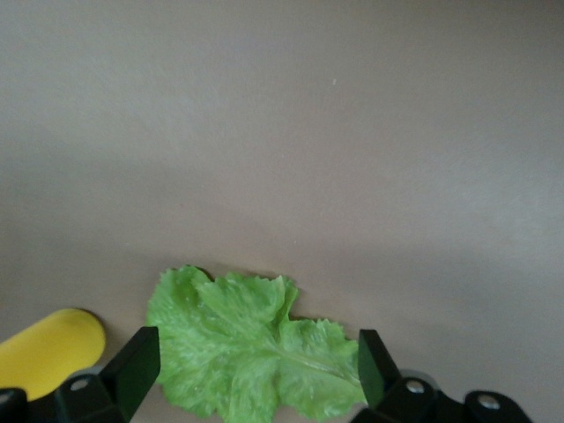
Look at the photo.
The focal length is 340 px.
Would shoving the yellow squeeze bottle seen at (x=63, y=344) leftward bring it closer to the middle of the picture?
Answer:
No
Suppose the robot wants the yellow squeeze bottle seen at (x=63, y=344) dead centre in its view. Should it rotate the camera right or left?
Answer:
Left
